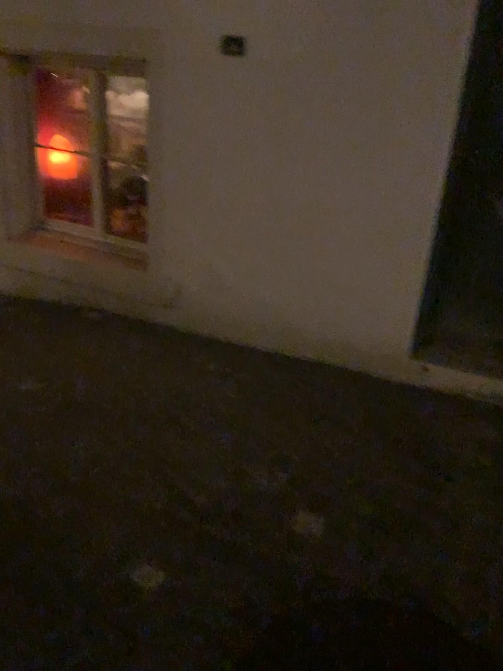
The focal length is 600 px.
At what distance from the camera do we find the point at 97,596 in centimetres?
159

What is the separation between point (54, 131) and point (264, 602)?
330 cm

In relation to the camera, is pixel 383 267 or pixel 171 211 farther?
pixel 171 211

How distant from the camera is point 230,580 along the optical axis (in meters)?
1.70

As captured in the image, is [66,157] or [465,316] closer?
[465,316]

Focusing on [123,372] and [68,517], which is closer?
[68,517]

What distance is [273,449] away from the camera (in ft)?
7.41

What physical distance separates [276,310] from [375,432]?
2.80 ft

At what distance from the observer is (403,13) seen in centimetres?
226

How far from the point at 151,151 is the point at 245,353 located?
1094mm

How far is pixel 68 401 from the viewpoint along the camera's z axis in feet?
8.29

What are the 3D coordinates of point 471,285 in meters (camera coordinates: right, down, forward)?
(1.01, -0.23, 2.74)

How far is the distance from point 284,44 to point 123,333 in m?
1.59

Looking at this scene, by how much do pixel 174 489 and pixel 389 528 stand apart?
72cm

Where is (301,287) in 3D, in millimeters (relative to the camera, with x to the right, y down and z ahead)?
(238, -227, 2848)

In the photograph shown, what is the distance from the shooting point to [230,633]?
5.00 ft

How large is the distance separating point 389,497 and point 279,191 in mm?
1435

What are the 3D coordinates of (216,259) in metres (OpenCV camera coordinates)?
(-0.18, -0.38, 3.00)

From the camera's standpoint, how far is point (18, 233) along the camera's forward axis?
368cm

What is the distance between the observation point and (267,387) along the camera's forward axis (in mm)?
2672

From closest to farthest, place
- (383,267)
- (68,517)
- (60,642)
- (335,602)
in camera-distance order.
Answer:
(60,642)
(335,602)
(68,517)
(383,267)

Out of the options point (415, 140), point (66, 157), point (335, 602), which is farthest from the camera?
point (66, 157)

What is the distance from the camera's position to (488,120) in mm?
2467
